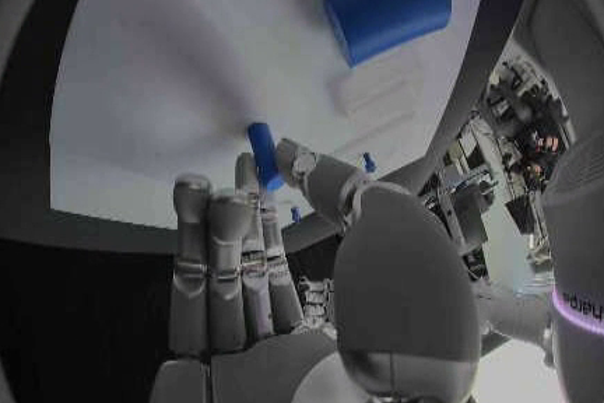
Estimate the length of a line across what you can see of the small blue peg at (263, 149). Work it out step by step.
Physical size ≈ 4.5 cm
Endpoints: (257, 122), (273, 191)
Apparent size = √((273 − 257)² + (191 − 122)²) = 71 px
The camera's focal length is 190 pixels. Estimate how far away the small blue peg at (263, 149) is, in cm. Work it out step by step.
Distance = focal length × physical size / apparent size = 190 × 4.5 / 71 = 12.0 cm
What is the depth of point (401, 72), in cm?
12.9
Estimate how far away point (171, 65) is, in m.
0.07
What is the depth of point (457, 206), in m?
1.07
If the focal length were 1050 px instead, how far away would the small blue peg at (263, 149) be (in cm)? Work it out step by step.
Distance = focal length × physical size / apparent size = 1050 × 4.5 / 71 = 66.5 cm
